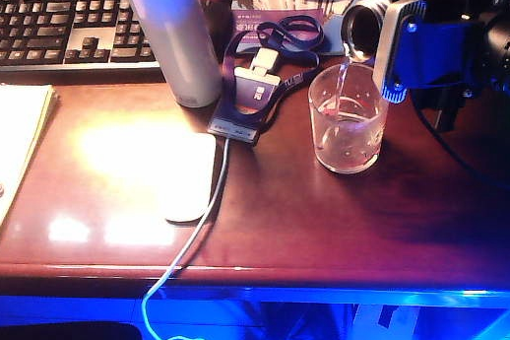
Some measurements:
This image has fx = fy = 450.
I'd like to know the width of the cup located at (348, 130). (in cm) 7.5 centimetres.
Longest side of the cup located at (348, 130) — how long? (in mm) 114 millimetres.
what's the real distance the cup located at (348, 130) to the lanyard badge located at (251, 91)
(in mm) 177 millimetres.
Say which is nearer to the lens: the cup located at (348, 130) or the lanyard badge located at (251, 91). The cup.
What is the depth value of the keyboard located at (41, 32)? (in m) 0.598 metres.
